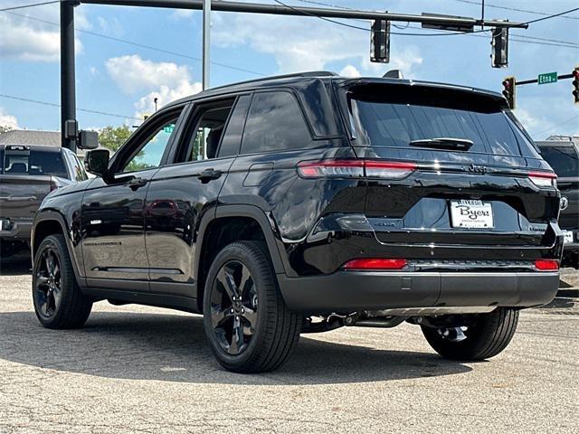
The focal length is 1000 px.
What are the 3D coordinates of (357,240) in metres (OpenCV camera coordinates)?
(0.38, 0.13, 5.58)

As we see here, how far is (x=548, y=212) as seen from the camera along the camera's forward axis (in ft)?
21.0

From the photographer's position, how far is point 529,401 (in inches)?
216

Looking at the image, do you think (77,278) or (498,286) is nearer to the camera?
(498,286)

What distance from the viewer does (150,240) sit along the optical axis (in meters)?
7.18

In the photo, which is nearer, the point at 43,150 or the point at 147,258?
the point at 147,258

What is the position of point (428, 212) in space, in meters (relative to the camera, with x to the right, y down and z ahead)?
(0.81, -0.03, 5.82)

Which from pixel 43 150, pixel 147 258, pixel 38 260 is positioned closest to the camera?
pixel 147 258

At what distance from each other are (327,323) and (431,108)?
1.50 meters

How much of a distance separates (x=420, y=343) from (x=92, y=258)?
2.76 metres

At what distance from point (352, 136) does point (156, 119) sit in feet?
7.96

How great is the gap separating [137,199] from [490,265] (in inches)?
108

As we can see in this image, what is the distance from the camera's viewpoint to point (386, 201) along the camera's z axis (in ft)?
18.6

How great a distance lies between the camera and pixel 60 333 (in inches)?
324

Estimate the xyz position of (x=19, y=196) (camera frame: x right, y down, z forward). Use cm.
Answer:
(-387, -29, 1431)

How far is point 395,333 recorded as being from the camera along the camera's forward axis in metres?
8.98

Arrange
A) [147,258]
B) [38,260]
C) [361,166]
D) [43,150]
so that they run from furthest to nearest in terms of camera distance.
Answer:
[43,150] > [38,260] > [147,258] > [361,166]

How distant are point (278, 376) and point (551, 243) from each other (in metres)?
1.92

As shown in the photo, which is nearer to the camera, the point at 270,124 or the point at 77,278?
the point at 270,124

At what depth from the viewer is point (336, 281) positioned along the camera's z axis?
561 cm

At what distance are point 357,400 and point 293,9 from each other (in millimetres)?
18384

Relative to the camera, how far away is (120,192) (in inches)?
303

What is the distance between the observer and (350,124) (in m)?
5.84
